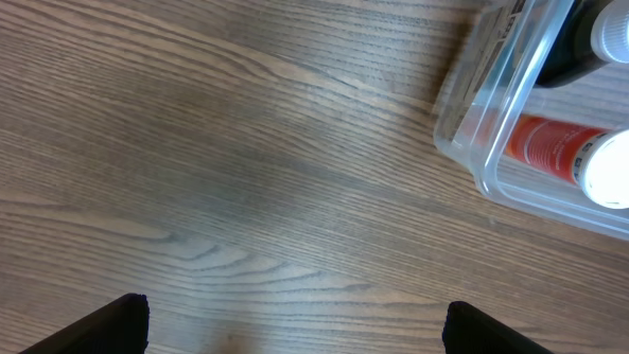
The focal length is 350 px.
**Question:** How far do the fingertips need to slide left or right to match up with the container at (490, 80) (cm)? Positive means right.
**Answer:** 11.4

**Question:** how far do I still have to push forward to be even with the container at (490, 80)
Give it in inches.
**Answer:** 5.4

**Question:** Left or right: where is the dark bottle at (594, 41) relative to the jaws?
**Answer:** right

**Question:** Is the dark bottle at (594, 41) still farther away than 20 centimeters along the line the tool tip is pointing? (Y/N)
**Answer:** N.

